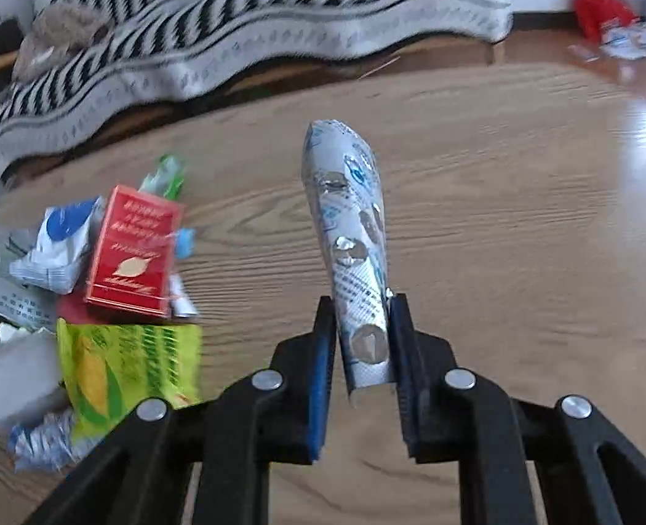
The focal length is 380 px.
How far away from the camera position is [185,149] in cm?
38.4

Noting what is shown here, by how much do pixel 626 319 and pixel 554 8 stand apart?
6.774 ft

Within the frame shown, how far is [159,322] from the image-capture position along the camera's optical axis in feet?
0.724

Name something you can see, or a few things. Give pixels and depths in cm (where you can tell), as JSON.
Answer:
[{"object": "silver foil wrapper", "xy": [352, 233], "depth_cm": 11.0}, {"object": "yellow-green corn packet", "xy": [128, 375], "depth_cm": 17.7}, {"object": "green-white packet", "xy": [165, 178], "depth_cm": 31.8}, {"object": "white block", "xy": [17, 381]}, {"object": "red box", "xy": [134, 252], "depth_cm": 22.5}, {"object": "white-and-blue pouch", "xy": [60, 245], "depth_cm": 20.9}]

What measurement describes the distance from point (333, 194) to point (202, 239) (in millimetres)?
198

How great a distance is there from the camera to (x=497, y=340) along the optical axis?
19.2cm

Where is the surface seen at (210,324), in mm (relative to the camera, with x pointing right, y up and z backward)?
(-74, -42, -239)

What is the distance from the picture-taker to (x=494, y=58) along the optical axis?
91.0 cm

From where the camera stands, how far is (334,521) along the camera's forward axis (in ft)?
0.499

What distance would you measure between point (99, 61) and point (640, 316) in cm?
115.0

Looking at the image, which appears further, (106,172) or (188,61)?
(188,61)

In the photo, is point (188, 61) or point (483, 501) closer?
point (483, 501)

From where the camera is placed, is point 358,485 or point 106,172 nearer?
point 358,485

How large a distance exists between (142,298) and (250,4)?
82.8 centimetres

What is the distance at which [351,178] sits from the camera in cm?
12.4

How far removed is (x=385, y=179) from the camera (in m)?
0.291

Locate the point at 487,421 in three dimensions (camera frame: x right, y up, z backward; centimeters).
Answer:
(3.0, -3.2, -6.3)

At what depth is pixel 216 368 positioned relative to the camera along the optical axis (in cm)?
21.8
